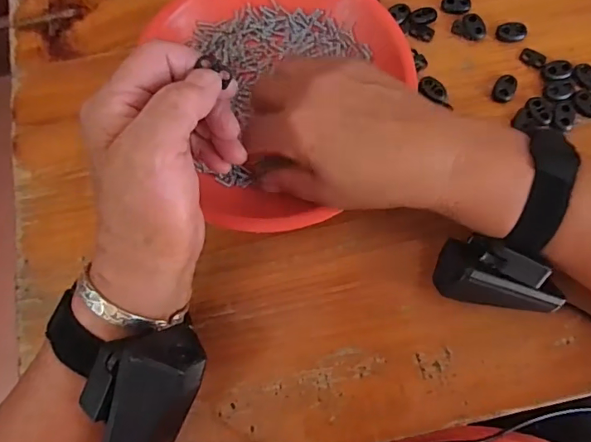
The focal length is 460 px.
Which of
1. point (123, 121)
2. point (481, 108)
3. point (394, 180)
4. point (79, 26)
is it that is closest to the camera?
point (123, 121)

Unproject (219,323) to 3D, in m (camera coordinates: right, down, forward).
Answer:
(-0.049, 0.066, 0.309)

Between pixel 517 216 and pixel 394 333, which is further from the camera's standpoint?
pixel 394 333

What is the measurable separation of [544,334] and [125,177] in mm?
263

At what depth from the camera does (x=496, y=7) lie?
33.2cm

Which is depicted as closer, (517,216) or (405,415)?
(517,216)

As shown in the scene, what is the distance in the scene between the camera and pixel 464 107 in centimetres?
32.0

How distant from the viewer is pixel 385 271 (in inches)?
12.02

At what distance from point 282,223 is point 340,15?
16.1 cm

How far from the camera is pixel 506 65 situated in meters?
0.322

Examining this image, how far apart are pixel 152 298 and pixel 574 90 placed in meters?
0.308

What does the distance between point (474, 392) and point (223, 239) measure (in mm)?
188

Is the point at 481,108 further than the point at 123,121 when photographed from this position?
Yes

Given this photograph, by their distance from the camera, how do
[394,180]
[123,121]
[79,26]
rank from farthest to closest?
[79,26], [394,180], [123,121]

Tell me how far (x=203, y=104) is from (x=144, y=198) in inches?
2.04

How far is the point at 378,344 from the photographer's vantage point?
298 millimetres

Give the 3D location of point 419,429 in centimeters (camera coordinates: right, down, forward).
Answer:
(7.6, 12.7, 28.4)

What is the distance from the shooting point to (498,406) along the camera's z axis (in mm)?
286

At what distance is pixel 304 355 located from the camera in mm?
302

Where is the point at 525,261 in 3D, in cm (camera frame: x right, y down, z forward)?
(12.4, 2.2, 24.0)

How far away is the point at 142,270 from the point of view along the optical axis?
219mm

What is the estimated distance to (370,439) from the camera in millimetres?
289

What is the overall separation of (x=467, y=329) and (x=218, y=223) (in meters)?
0.176
